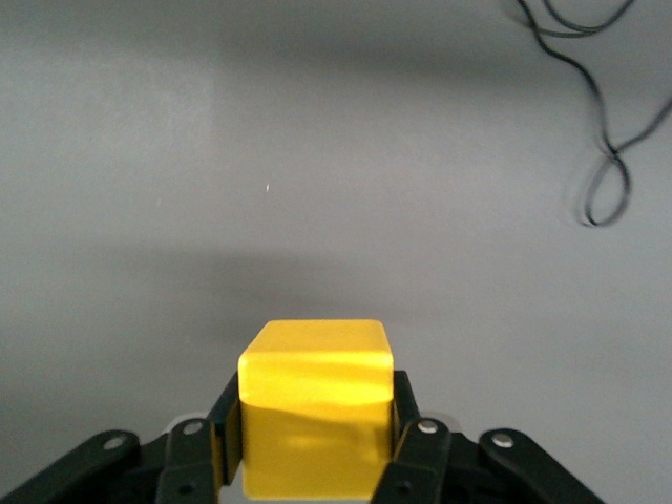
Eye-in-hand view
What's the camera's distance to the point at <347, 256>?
That's 0.436 meters.
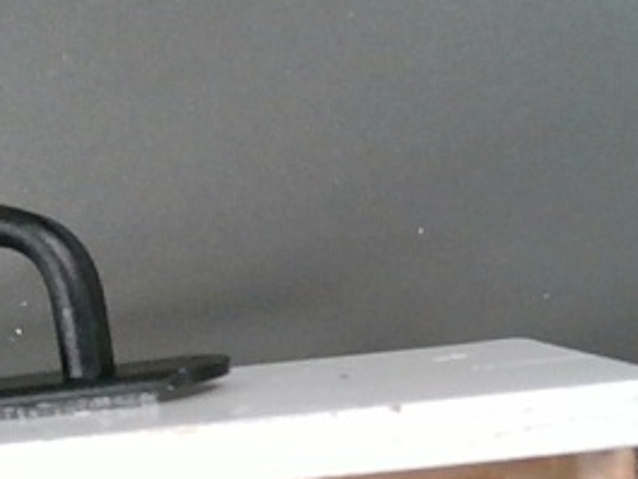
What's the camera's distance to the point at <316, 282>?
That's 0.306 meters.
